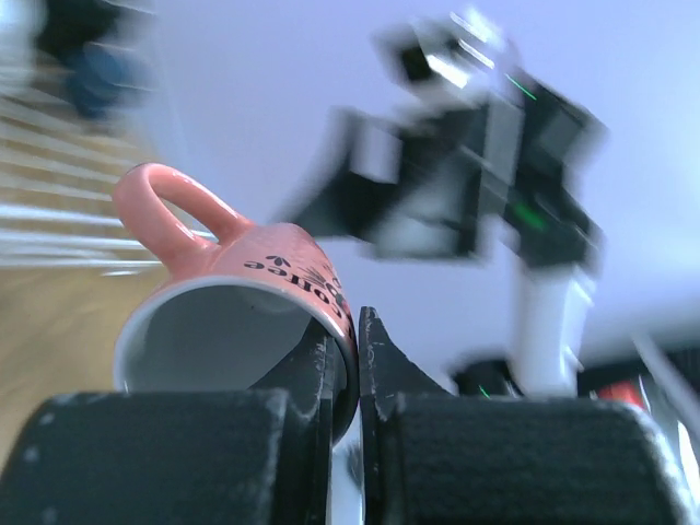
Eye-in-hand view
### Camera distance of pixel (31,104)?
It's roughly 47.7 cm from the lens.

